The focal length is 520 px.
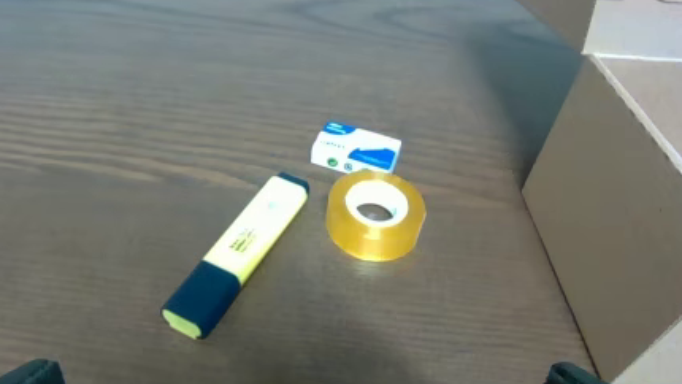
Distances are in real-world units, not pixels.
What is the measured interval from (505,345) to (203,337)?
0.488ft

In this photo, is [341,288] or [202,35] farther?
[202,35]

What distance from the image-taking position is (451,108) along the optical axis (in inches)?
15.96

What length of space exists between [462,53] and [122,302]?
35.8 cm

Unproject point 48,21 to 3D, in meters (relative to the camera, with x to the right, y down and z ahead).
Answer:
(-0.260, -0.152, 0.440)

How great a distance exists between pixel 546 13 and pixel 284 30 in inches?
9.22

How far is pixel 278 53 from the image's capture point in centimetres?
43.9

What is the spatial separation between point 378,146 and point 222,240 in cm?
12.3

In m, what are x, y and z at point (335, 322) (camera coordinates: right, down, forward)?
(-0.003, 0.066, 0.258)

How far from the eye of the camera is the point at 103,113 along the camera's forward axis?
35.5cm

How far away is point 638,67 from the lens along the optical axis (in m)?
0.282

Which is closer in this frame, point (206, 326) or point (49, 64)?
point (206, 326)

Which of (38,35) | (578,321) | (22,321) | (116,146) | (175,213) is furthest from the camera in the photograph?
(38,35)

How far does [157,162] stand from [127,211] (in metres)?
0.045

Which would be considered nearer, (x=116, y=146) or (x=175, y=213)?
(x=175, y=213)

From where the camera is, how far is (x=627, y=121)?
236mm

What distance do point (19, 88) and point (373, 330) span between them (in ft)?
1.030

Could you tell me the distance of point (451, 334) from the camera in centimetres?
26.2

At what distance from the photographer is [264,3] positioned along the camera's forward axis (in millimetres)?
504

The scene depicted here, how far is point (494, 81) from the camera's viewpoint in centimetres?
44.1

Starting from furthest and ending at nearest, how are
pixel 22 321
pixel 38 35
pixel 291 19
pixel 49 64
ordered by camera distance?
pixel 291 19
pixel 38 35
pixel 49 64
pixel 22 321

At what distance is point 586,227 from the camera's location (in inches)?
10.29

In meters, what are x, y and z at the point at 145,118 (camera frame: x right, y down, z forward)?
(-0.139, -0.052, 0.356)
